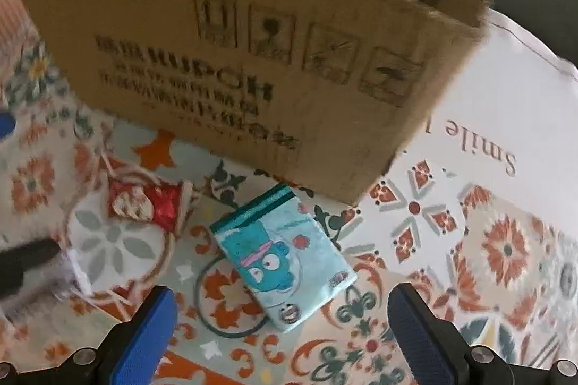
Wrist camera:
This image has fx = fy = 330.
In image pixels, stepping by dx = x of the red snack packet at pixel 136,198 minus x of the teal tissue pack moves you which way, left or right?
left
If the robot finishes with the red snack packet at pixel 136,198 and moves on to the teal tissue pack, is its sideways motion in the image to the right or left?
right
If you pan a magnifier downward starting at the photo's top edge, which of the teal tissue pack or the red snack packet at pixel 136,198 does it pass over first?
the red snack packet
